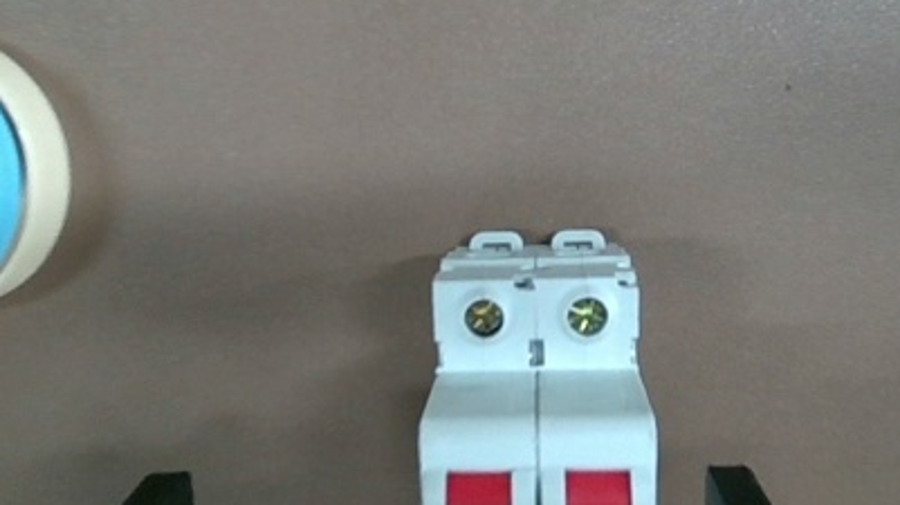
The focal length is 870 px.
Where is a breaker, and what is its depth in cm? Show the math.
Location: (537, 467)
Edge pixels: (418, 463), (658, 463)
Span in pixels = 658 - 418 = 240 px
Physical span ~ 3.5 cm
Distance = focal length * physical span / span in pixels = 870 * 3.5 / 240 = 12.7 cm
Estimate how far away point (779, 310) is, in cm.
19.0
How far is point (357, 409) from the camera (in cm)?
19.6
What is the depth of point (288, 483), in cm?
19.8
